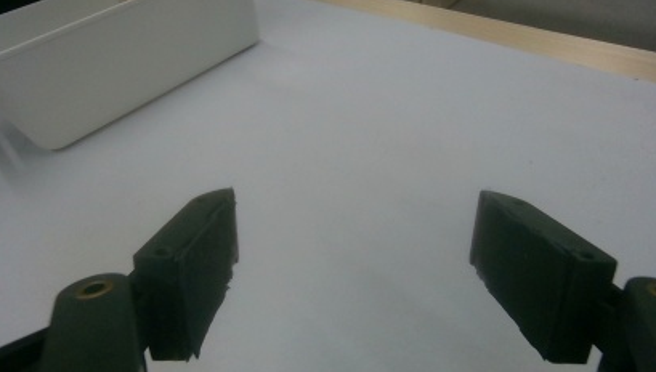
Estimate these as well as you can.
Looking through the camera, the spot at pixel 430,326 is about 181 mm away.
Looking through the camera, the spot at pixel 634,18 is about 1539 mm away.
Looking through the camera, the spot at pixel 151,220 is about 254 mm away.
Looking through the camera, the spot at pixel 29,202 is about 280 mm away.
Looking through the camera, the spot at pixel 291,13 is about 455 mm away.
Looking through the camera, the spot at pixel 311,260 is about 215 mm away.
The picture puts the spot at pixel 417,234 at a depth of 219 mm.
